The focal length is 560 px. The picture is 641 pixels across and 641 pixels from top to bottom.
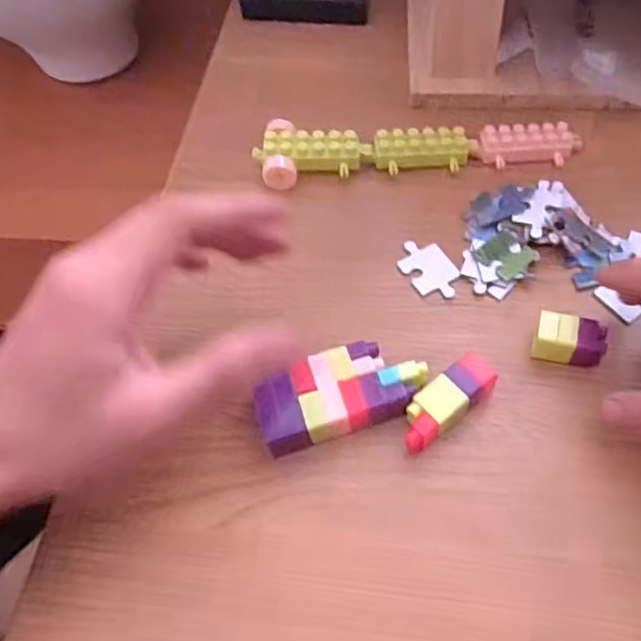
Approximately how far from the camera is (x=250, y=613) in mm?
248

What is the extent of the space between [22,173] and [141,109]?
0.430 ft

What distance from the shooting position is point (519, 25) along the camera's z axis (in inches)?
14.99

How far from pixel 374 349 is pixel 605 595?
159mm

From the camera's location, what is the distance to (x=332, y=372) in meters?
0.28

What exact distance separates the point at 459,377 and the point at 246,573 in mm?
134

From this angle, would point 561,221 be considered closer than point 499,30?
Yes

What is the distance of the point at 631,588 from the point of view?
22.1 centimetres

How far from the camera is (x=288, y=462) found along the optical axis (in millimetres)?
273

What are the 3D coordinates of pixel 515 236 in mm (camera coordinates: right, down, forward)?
(117, -49, 327)

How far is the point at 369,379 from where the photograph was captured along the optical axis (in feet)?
0.91

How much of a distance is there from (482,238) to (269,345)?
0.544 ft

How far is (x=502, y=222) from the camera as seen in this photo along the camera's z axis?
0.33 metres

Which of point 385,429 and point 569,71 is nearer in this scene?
point 385,429

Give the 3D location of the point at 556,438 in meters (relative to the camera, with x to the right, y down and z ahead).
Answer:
(0.120, 0.060, 0.264)

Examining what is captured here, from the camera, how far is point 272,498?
0.876 ft

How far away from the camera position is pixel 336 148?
366 millimetres

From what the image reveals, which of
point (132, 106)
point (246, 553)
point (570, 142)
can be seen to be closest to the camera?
point (246, 553)

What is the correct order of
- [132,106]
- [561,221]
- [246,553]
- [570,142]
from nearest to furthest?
[246,553] < [561,221] < [570,142] < [132,106]

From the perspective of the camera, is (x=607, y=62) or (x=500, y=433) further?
(x=607, y=62)

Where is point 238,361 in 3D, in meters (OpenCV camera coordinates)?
(-0.029, 0.017, 0.224)

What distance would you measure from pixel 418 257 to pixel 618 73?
0.20 metres
